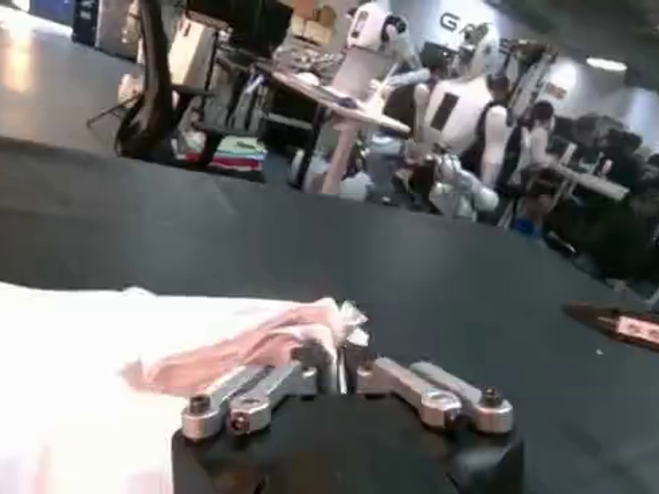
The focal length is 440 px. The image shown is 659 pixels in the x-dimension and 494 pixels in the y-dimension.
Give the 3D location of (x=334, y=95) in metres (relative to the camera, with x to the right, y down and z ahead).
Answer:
(0.021, -0.650, 1.908)

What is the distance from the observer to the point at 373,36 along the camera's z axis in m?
2.779

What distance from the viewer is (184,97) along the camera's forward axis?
5.324 feet

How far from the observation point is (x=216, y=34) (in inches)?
86.88

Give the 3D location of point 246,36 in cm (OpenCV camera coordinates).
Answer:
(-43.3, -108.9, 227.3)

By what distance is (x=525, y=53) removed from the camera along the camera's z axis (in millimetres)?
2538

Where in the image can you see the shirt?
[7,376]

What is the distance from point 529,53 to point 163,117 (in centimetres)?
208.1

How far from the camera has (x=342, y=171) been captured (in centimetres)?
198.4

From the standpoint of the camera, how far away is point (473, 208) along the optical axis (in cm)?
199.2

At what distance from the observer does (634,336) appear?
25.4 cm

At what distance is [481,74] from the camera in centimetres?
198.1
